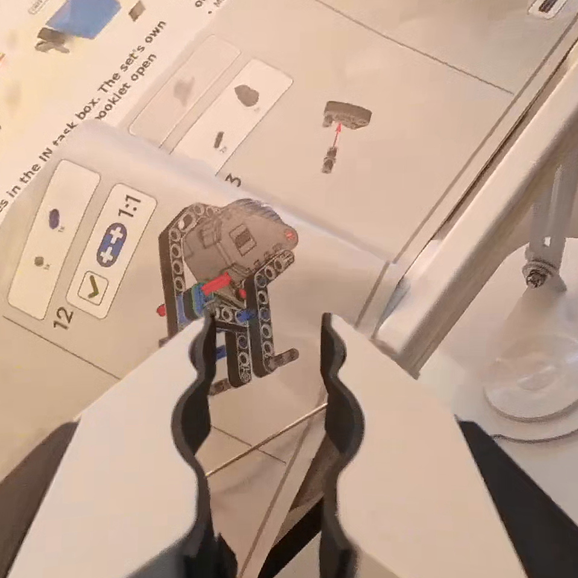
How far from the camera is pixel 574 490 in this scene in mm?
247

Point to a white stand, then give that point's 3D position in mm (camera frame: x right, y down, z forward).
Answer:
[562, 358], at (165, 46, 298)

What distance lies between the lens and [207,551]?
70 mm

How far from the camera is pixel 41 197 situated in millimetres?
172

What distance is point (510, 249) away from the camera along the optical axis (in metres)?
0.404

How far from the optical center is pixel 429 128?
0.629ft

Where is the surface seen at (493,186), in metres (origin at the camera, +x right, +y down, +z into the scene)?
(0.066, -0.031, 0.171)

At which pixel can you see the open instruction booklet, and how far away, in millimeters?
[399,95], 199 millimeters

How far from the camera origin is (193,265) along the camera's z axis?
158 mm

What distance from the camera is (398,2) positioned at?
215 millimetres

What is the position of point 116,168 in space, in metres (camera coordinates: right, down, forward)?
(-0.060, -0.038, 0.173)

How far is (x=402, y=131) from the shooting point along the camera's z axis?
0.192 metres
